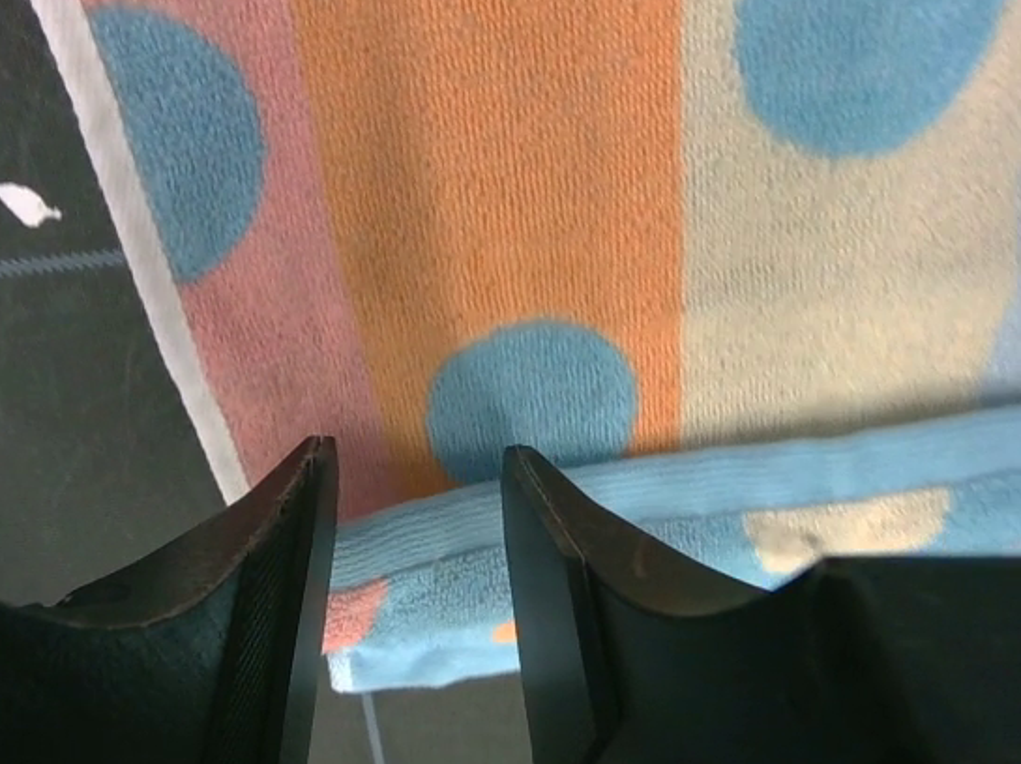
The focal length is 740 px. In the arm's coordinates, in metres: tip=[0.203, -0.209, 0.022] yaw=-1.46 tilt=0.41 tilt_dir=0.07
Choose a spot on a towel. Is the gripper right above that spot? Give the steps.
Towel: at (634, 199)
Spot straight below the gripper: (417, 445)
Offset right in the picture ≈ 0.038 m
Offset up in the picture ≈ 0.053 m
Picture right, in the arm's axes = (cos(yaw), sin(yaw)) = (cos(-1.46), sin(-1.46)) = (0.111, -0.994)
Picture up, in the arm's axes = (-sin(yaw), cos(yaw)) = (0.994, 0.111)
Move = offset right × picture right + offset up × picture up = 0.038 × (0.111, -0.994) + 0.053 × (0.994, 0.111) = (0.057, -0.032) m
Target = tip + move = (0.203, -0.209) + (0.057, -0.032) = (0.260, -0.241) m
Length of the move = √(0.057² + (-0.032)²) = 0.065 m
Lined up (within 0.02 m)? 0.065 ≥ 0.02, so no
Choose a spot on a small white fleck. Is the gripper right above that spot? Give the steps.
Small white fleck: at (27, 205)
Spot straight below the gripper: (417, 445)
Offset right in the picture ≈ -0.073 m
Offset up in the picture ≈ 0.049 m
Picture right, in the arm's axes = (cos(yaw), sin(yaw)) = (cos(-1.46), sin(-1.46)) = (0.111, -0.994)
Picture up, in the arm's axes = (-sin(yaw), cos(yaw)) = (0.994, 0.111)
Move = offset right × picture right + offset up × picture up = -0.073 × (0.111, -0.994) + 0.049 × (0.994, 0.111) = (0.041, 0.078) m
Target = tip + move = (0.203, -0.209) + (0.041, 0.078) = (0.244, -0.131) m
Length of the move = √(0.041² + 0.078²) = 0.088 m
Lined up (within 0.02 m)? 0.088 ≥ 0.02, so no
